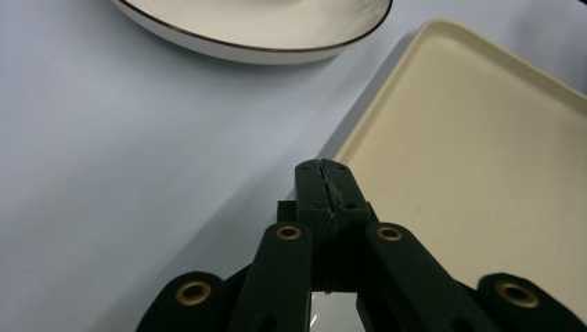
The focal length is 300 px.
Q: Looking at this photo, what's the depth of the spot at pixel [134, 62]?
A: about 15.0 centimeters
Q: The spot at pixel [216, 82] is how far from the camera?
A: about 15.6 centimeters
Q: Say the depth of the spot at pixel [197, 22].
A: about 16.6 centimeters
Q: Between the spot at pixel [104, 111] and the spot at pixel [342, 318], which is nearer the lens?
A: the spot at pixel [342, 318]
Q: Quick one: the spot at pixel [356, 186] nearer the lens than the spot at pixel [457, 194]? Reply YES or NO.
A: YES
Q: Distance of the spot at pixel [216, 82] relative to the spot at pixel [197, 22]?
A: about 4.0 centimeters
